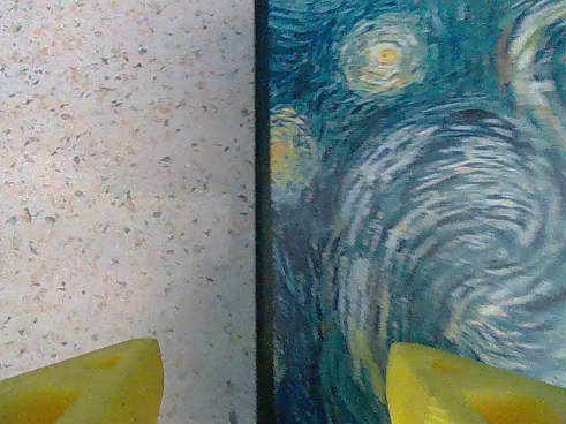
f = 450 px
Operator: How much distance separates the camera from the point at (84, 4)? Answer in cm. A rough figure will do. Tell me briefly.
Robot: Looks like 19 centimeters.
Operator: Quick one: depth of the point at (104, 245)? Answer in cm. A rough figure will do. Tell me briefly.
Robot: 18 centimeters or so.
Operator: Please tell me the depth of the point at (62, 239) as seen from the camera. Answer in cm. A rough figure will do. Tell me briefly.
Robot: Around 17 centimeters.
Operator: So how far is the point at (62, 239) from the point at (149, 63)? Answer in cm. A rough figure will do. Tell me briefly.
Robot: 8 centimeters or so.
Operator: Not the pixel distance, the real one: how far is the point at (104, 245) from the point at (164, 84)? Answer in cm. A rough figure will do. Tell me briefly.
Robot: 7 centimeters or so.
Operator: How far off is the point at (149, 63) from whoever took this picture? Answer in cm. A rough figure will do. Tell me briefly.
Robot: Depth: 19 centimeters.
Operator: What's the camera depth reading for the point at (164, 84)? Answer in cm. A rough figure will do. Tell me briefly.
Robot: 19 centimeters or so.
